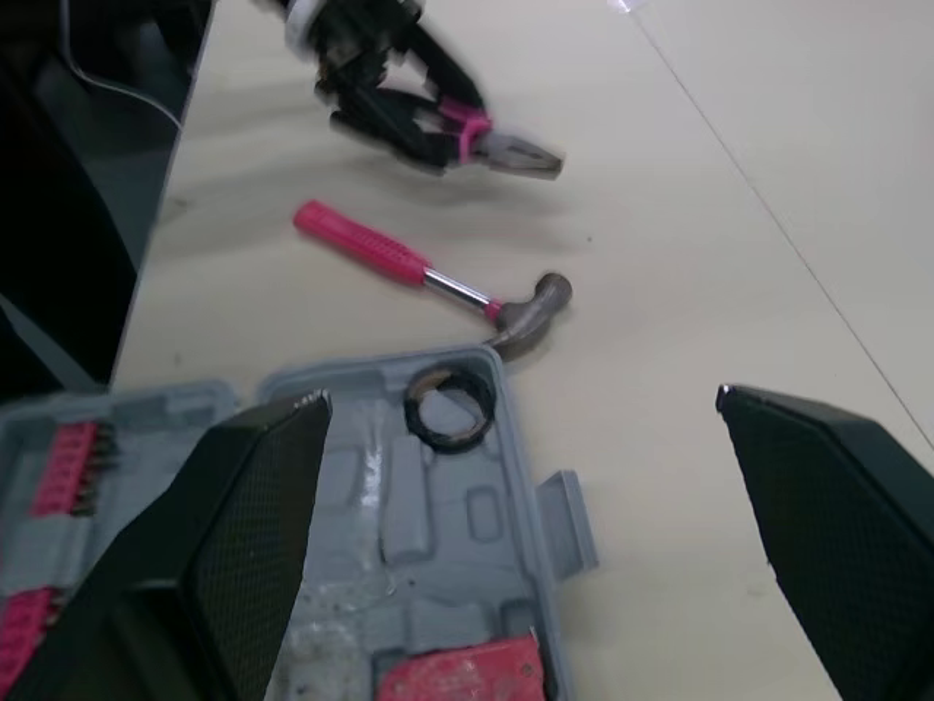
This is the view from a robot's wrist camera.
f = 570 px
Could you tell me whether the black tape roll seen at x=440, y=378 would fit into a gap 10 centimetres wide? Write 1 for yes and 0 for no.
1
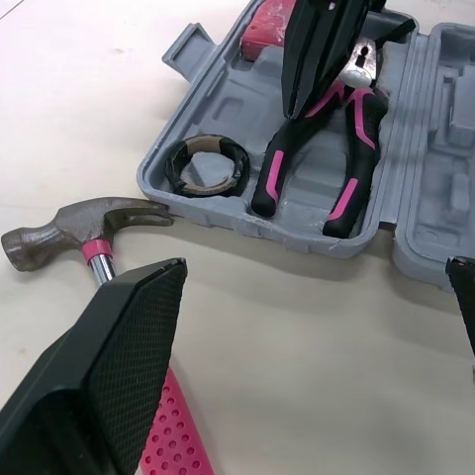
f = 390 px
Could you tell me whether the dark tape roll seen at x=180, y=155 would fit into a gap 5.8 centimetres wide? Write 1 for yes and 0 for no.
1
